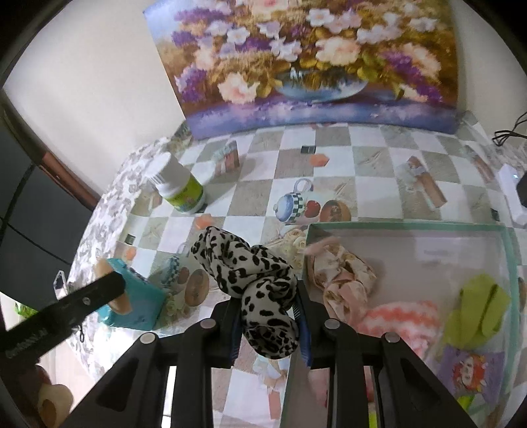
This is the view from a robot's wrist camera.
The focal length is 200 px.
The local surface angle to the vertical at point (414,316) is 81 deg.
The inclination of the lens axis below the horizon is 53 deg.
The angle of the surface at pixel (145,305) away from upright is 5 deg.
